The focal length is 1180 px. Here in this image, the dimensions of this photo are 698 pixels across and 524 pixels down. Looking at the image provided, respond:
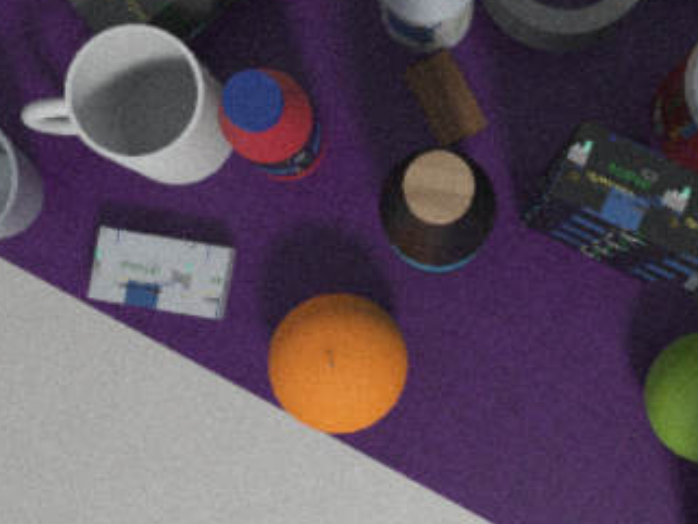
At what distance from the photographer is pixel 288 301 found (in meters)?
0.74

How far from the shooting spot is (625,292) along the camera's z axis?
0.72m

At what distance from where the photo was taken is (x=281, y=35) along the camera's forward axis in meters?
0.74

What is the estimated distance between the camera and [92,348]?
1504 millimetres

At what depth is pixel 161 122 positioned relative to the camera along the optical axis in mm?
744

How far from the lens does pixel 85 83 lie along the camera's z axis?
665 mm

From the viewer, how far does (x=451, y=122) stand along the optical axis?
718mm

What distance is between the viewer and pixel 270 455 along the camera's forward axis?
4.862 feet
